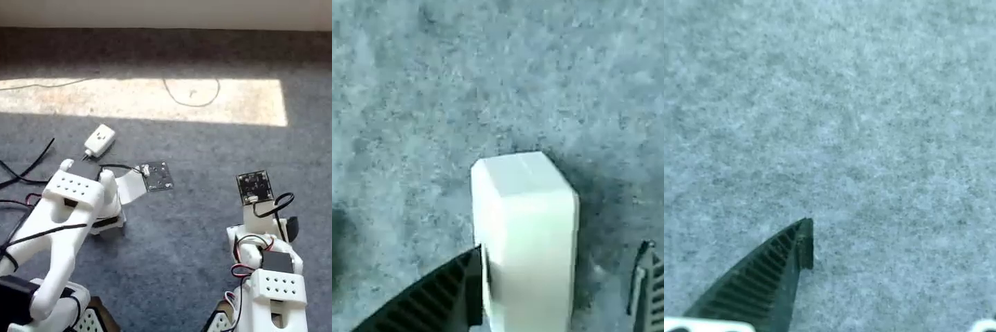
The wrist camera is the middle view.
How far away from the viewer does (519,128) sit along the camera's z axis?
13.4 cm

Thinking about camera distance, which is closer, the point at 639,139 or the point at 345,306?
the point at 639,139

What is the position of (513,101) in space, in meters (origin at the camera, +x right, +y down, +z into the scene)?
(0.004, -0.017, 0.131)

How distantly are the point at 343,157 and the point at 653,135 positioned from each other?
8.7cm

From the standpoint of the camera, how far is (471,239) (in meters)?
0.147

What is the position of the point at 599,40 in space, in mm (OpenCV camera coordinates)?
(25, -31, 124)

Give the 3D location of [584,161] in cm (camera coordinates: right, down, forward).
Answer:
(2.4, -0.1, 13.5)

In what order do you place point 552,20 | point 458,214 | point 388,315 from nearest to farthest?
point 388,315, point 552,20, point 458,214

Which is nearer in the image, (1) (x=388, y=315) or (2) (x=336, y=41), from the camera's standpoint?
(1) (x=388, y=315)

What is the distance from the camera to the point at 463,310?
0.113 metres

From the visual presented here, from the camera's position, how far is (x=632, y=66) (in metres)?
0.125

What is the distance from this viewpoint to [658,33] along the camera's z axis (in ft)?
0.400

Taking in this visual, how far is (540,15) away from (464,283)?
0.068 metres

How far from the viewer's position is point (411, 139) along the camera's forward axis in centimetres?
13.8

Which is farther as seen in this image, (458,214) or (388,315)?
(458,214)

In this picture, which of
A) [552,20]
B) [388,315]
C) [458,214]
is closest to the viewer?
[388,315]

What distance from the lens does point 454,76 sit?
5.14 inches

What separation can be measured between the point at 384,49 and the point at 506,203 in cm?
5.3

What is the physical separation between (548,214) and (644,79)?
0.044 meters

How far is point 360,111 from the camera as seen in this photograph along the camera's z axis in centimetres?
13.6

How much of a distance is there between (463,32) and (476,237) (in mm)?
56

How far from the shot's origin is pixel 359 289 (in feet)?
0.514

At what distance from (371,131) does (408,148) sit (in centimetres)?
1.1
